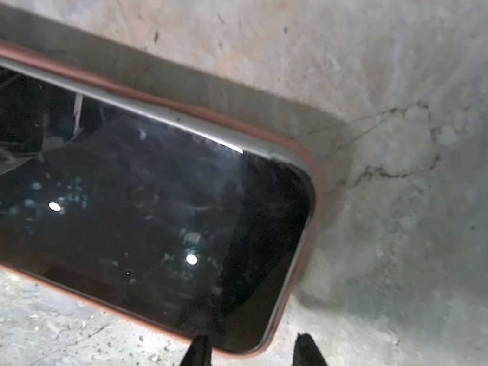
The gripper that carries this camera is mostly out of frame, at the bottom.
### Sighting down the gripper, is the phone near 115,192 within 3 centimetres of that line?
no

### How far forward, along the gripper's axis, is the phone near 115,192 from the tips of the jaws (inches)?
0.8 inches

